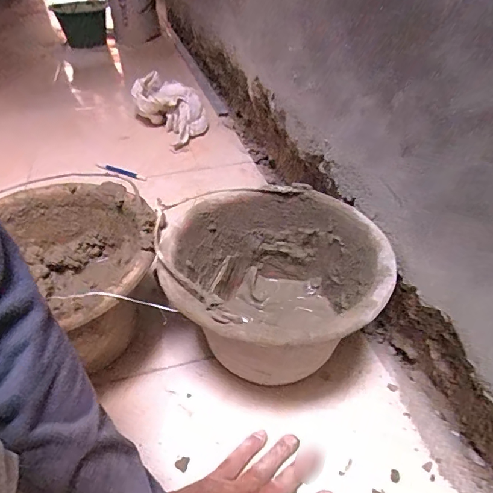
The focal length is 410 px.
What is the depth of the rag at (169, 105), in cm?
110.0
